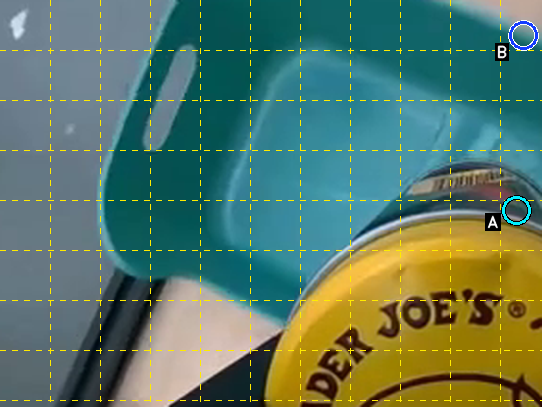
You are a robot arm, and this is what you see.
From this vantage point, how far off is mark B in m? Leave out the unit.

0.215

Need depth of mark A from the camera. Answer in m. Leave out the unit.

0.079

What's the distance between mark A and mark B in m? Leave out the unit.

0.161

